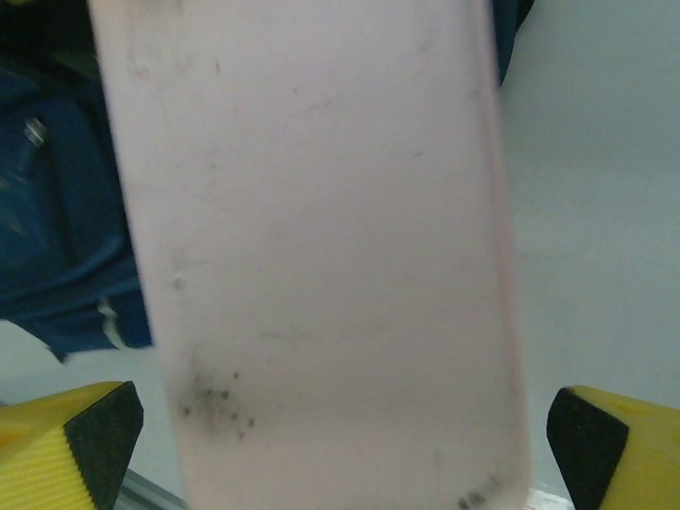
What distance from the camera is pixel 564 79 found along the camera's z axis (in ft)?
0.838

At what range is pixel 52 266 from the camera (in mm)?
295

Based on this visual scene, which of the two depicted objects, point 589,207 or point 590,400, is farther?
point 589,207

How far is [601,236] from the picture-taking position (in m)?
0.244

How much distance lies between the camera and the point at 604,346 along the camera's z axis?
0.794 feet

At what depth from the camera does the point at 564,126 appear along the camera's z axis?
0.835 feet

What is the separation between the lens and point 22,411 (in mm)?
75

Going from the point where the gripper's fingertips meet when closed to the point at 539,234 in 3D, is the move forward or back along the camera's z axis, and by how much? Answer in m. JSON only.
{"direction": "forward", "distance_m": 0.164}

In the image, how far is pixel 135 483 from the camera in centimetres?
38.2

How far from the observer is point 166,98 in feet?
0.339

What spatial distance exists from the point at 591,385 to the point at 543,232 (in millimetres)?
94

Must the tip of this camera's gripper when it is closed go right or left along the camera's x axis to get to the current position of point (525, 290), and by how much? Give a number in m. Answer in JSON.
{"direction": "right", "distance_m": 0.116}

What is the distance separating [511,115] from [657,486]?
24.7 centimetres

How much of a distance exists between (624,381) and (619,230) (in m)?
0.088

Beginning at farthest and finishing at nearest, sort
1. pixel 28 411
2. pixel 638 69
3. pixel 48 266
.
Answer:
pixel 48 266 > pixel 638 69 > pixel 28 411

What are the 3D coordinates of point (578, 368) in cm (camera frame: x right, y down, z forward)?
(14.3, 6.7, 24.7)

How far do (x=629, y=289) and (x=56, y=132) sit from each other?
0.375 metres

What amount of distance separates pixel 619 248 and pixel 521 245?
53 millimetres

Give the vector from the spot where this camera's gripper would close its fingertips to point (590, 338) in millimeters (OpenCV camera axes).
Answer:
(148, 16, 151)

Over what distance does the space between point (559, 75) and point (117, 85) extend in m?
0.255

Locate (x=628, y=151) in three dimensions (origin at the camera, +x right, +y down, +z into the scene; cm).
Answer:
(16.9, -6.0, 24.1)

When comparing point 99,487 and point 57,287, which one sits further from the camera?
point 57,287

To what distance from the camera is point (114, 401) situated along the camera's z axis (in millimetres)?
85

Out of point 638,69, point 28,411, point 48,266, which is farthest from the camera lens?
point 48,266

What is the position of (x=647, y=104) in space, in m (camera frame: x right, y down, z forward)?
(0.178, -0.087, 0.238)

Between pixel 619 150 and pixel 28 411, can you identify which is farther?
pixel 619 150

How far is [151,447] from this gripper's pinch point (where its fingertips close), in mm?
358
